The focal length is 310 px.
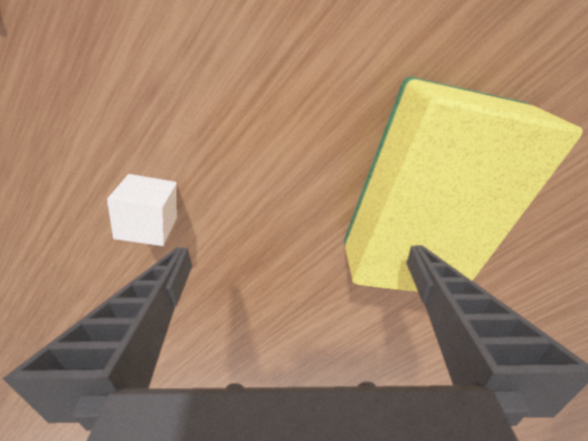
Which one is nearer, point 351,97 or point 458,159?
point 458,159

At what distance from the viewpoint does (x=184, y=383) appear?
315mm

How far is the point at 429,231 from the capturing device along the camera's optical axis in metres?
0.156

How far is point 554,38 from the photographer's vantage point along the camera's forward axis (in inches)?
5.56

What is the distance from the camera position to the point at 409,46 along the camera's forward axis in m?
0.143

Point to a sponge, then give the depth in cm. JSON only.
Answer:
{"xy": [450, 179], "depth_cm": 13.9}

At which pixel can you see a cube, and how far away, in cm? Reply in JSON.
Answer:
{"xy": [143, 210], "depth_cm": 16.2}

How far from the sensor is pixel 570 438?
1.392ft

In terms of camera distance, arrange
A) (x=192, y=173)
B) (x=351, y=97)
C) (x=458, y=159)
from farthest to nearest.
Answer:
(x=192, y=173) → (x=351, y=97) → (x=458, y=159)

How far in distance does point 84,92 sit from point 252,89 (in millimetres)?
80

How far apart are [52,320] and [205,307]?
0.123m

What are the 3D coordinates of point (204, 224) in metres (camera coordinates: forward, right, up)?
(0.200, -0.057, -0.002)

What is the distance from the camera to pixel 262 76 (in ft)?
0.489

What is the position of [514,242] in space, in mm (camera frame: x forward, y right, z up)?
(213, 151, -15)

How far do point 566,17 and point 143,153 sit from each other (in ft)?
0.692

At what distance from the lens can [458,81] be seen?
15.2 cm

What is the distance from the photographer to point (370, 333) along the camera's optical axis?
27.2 centimetres

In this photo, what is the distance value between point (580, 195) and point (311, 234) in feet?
0.549
